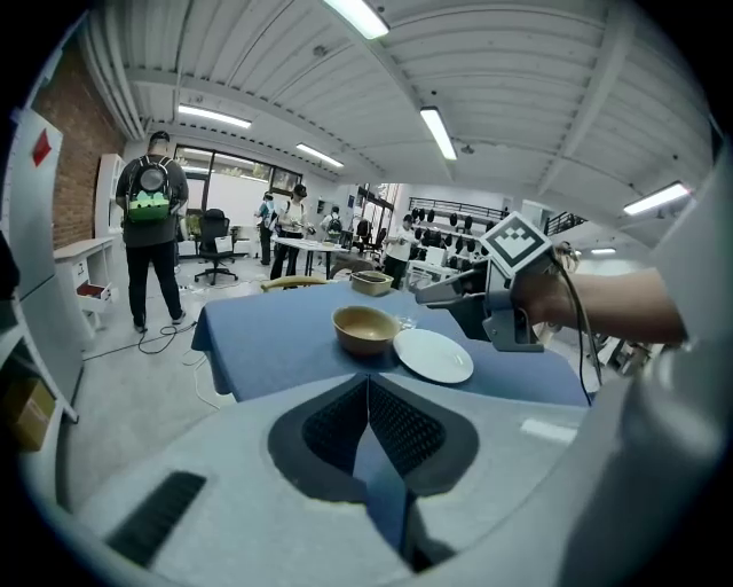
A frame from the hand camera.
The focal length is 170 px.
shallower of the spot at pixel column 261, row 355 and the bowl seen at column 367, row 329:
the spot at pixel column 261, row 355
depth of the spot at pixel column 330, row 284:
59 cm
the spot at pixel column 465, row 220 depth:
293 cm
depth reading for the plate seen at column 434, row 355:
29 cm
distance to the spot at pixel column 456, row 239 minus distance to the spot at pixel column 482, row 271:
297 cm
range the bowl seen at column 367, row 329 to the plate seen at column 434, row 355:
14 cm
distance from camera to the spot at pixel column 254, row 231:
410 cm
